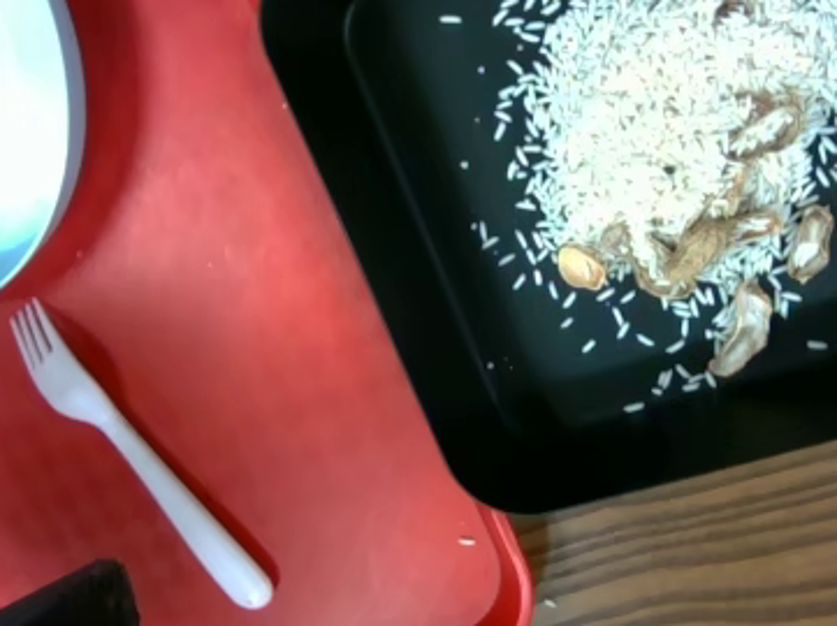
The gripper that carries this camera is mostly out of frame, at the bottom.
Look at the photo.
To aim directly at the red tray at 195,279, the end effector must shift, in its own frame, down.
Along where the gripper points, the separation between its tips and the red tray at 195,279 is 19 cm.
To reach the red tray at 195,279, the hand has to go left.
